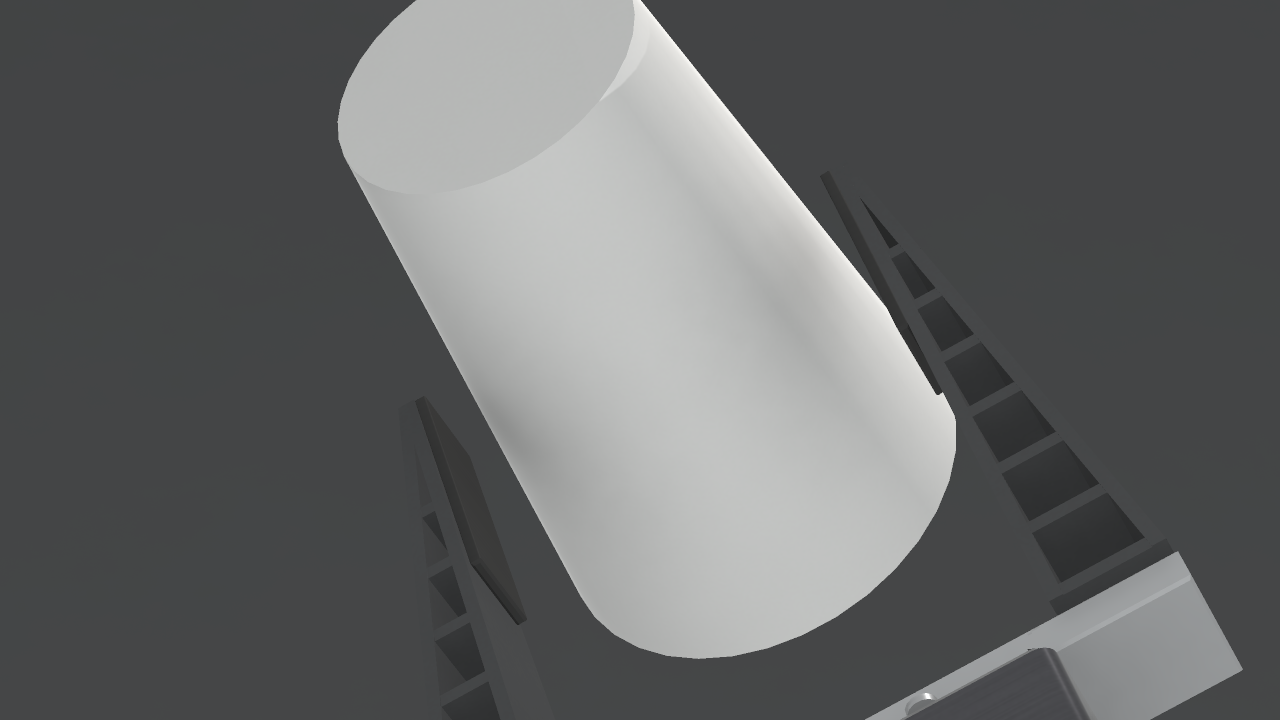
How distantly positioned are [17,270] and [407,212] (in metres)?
1.706

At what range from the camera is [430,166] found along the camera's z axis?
1.934ft

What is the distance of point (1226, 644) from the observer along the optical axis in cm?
53.9

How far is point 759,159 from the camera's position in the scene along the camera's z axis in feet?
2.038

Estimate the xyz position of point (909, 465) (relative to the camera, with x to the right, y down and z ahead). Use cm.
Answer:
(4.7, 1.8, 64.4)

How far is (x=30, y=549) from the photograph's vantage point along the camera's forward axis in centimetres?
206.0

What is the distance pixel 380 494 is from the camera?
6.879ft

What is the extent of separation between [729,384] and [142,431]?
1.557 metres

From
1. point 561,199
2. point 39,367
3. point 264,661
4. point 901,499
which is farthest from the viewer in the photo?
point 39,367

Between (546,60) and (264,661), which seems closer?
(546,60)

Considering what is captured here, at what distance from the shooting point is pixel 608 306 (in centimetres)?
59.8

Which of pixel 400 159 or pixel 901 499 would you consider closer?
pixel 400 159

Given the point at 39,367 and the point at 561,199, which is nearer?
the point at 561,199

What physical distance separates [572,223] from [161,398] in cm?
160.0

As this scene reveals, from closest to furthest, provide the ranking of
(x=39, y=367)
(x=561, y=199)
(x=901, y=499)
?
1. (x=561, y=199)
2. (x=901, y=499)
3. (x=39, y=367)

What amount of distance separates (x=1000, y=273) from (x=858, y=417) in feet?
5.373

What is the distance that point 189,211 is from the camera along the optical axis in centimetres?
231.1

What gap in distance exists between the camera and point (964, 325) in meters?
0.583

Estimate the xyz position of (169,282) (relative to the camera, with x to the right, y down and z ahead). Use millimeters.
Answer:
(-285, -47, 2254)

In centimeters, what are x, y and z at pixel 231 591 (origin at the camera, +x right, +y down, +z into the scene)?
(-22.3, 12.6, 203.2)

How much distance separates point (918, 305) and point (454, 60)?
0.086 m

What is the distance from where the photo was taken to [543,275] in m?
0.593

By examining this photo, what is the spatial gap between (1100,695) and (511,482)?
157.3 centimetres
